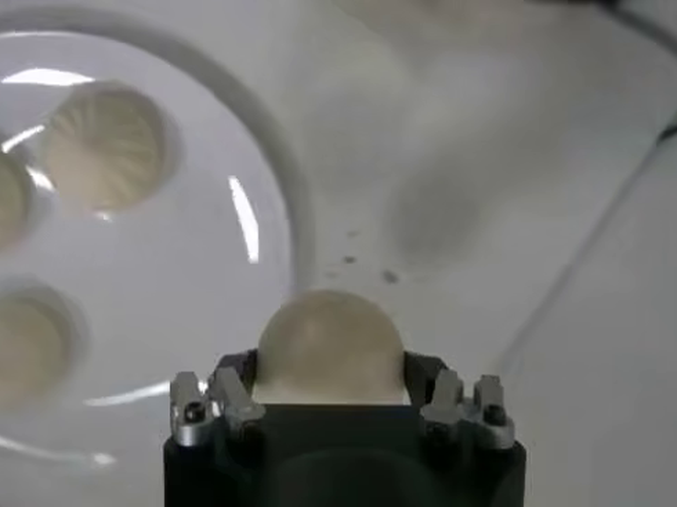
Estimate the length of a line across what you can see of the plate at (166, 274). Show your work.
Actual size ~ 33.0 cm
Edge pixels: (77, 35), (77, 466)
Size in the image = 466 - 35 = 431 px
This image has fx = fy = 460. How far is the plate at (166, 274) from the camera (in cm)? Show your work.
Distance = focal length * actual size / size in the image = 460 * 33.0 / 431 = 35.2 cm
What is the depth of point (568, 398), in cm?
46.7
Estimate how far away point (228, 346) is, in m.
0.380
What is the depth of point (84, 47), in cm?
30.2
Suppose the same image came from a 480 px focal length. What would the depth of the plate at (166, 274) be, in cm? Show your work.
Distance = focal length * actual size / size in the image = 480 * 33.0 / 431 = 36.8 cm
